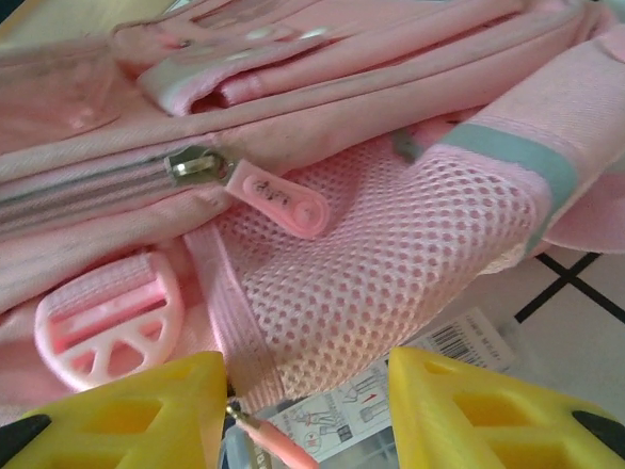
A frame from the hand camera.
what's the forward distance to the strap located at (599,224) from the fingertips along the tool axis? 7.7 centimeters.
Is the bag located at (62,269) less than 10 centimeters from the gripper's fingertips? Yes.
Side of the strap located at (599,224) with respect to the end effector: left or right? Right.
